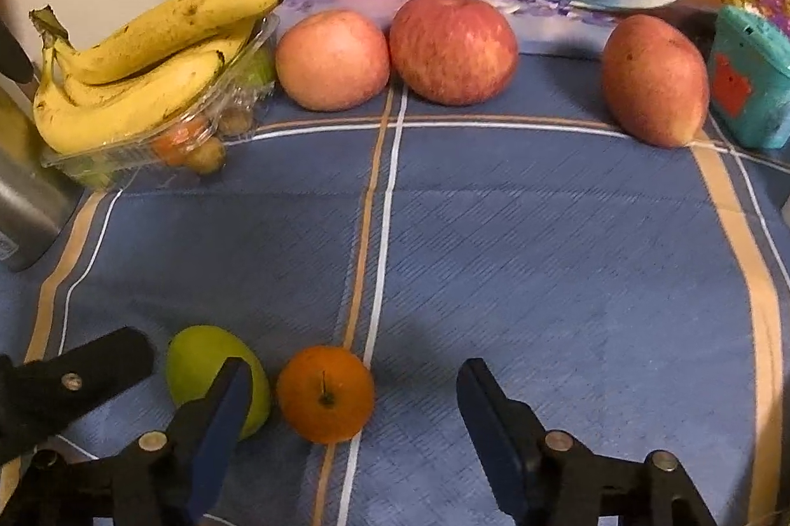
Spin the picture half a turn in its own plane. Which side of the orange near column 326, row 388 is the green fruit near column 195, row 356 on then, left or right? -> right
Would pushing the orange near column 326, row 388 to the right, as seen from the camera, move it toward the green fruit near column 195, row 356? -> no
